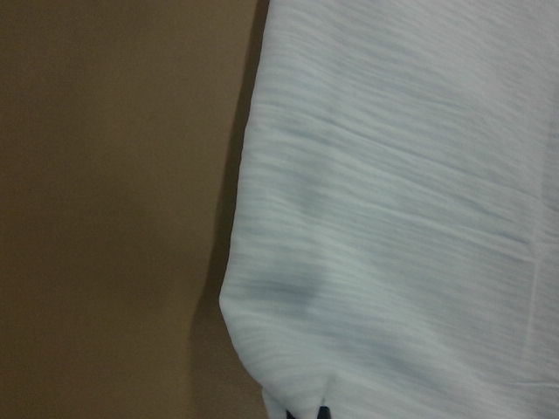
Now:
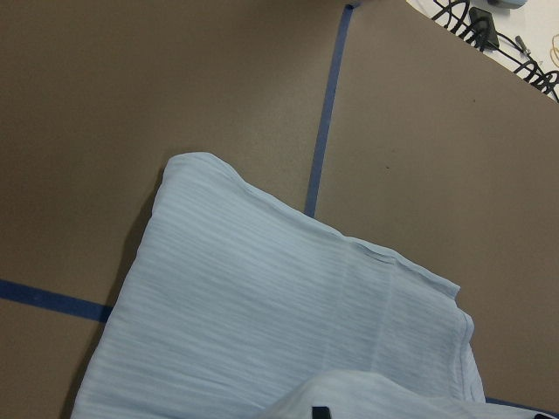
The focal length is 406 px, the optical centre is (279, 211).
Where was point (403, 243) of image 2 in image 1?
out of view
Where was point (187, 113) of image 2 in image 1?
out of view
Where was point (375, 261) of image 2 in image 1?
out of view
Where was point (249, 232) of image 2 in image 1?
out of view
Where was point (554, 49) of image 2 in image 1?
out of view
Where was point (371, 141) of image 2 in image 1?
out of view
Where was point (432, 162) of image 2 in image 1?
out of view
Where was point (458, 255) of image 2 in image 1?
out of view
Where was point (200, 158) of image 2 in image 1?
out of view
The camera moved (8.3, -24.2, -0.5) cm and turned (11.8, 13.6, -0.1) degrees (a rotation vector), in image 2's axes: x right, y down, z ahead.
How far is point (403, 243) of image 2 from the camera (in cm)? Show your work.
Match in image 1: out of view, so can't triangulate
Estimated depth ≈ 37.1 cm
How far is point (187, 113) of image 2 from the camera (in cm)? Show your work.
Match in image 1: out of view, so can't triangulate
Estimated depth ≈ 31.0 cm
